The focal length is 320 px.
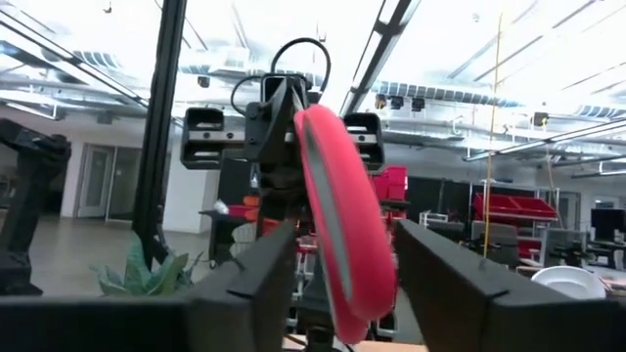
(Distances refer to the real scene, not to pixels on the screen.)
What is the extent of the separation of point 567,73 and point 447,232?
300.5 cm

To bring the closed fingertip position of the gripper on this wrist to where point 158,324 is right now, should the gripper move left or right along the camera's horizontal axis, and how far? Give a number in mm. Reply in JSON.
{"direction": "left", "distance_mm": 28}

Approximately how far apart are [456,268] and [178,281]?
56.8 cm

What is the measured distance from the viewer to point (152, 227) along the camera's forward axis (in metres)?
0.606

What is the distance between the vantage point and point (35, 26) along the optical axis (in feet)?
10.997

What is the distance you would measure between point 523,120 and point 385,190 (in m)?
3.442

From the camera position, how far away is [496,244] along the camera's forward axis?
269.0 cm

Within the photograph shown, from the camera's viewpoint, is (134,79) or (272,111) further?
(134,79)

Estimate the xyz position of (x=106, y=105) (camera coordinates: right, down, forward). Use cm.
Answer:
(-303.3, -106.3, 460.5)

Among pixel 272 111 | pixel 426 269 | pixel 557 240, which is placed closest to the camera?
pixel 426 269

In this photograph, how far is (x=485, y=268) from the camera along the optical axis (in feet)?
0.228

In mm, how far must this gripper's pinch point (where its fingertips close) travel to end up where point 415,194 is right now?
4948

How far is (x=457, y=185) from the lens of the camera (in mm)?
4838

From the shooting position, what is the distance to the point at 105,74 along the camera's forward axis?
12.909 feet

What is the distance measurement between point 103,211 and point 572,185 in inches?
282.84

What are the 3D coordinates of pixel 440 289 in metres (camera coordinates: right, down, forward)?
(0.031, 0.027, 0.076)

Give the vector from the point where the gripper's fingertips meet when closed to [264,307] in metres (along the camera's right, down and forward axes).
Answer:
(-0.021, 0.009, -0.043)

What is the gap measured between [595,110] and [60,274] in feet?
21.400

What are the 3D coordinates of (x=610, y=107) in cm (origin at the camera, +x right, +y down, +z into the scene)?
(381.8, -90.6, 403.2)

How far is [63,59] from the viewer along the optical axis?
3670 mm

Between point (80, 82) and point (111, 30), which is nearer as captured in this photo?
point (111, 30)

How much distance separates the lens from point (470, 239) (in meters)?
2.878

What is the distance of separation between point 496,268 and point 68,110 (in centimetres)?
618.7

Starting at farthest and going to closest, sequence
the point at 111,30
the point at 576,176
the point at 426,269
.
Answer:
the point at 576,176, the point at 111,30, the point at 426,269

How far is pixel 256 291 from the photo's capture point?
61mm

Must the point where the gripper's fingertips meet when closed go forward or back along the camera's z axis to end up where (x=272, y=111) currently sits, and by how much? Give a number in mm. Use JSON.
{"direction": "forward", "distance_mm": 135}

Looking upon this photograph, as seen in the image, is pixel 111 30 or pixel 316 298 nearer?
pixel 316 298
